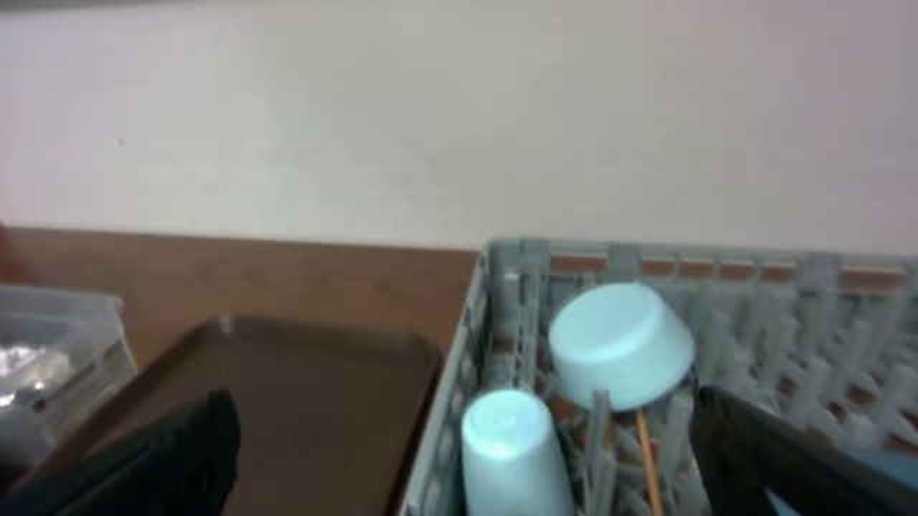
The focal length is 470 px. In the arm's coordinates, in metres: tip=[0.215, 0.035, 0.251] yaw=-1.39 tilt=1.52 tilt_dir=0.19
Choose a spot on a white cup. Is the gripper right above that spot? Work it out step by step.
White cup: pixel (514, 473)
Going straight down, the gripper lands: below the picture
Gap right in the picture ≈ 0.021 m
Gap up in the picture ≈ 0.113 m
Picture right, in the arm's axes = (cos(yaw), sin(yaw)) = (cos(-1.39), sin(-1.39)) = (0.180, -0.984)
Picture up, in the arm's axes = (-sin(yaw), cos(yaw)) = (0.984, 0.180)
Move = gap right · picture right + gap up · picture up = 0.021 · (0.180, -0.984) + 0.113 · (0.984, 0.180) = (0.115, 0.000) m
Target = tip + move = (0.215, 0.035) + (0.115, 0.000) = (0.330, 0.035) m
Distance to move = √(0.115² + 0.000²) = 0.115 m
Lined up (within 0.02 m)? 0.115 ≥ 0.02, so no
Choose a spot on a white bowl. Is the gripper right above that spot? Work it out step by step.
White bowl: pixel (620, 338)
Going straight down, the gripper lands: below the picture
Gap right in the picture ≈ 0.110 m
Gap up in the picture ≈ 0.211 m
Picture right, in the arm's axes = (cos(yaw), sin(yaw)) = (cos(-1.39), sin(-1.39)) = (0.180, -0.984)
Picture up, in the arm's axes = (-sin(yaw), cos(yaw)) = (0.984, 0.180)
Move = gap right · picture right + gap up · picture up = 0.110 · (0.180, -0.984) + 0.211 · (0.984, 0.180) = (0.227, -0.070) m
Target = tip + move = (0.215, 0.035) + (0.227, -0.070) = (0.442, -0.035) m
Distance to move = √(0.227² + (-0.070)²) = 0.238 m
Lined up (within 0.02 m)? 0.238 ≥ 0.02, so no
